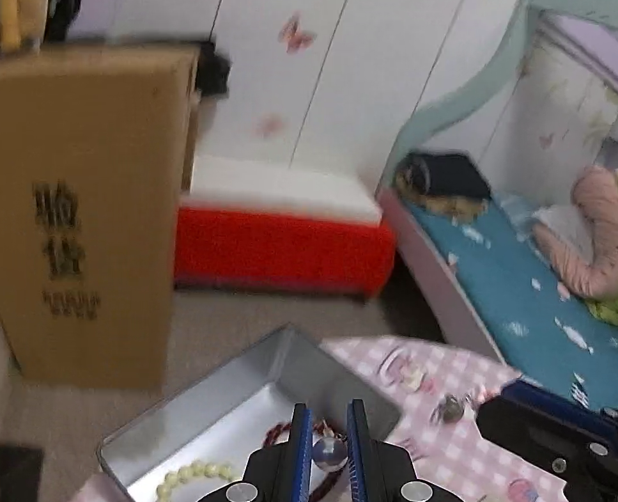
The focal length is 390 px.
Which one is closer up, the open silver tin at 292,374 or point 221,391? Point 221,391.
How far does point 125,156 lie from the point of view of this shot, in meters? 0.634 meters.
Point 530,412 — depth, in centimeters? 11.2 centimeters.
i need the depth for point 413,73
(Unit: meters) 1.363 meters.
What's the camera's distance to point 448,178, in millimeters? 1367 millimeters.
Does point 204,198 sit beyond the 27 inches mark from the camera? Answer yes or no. Yes.
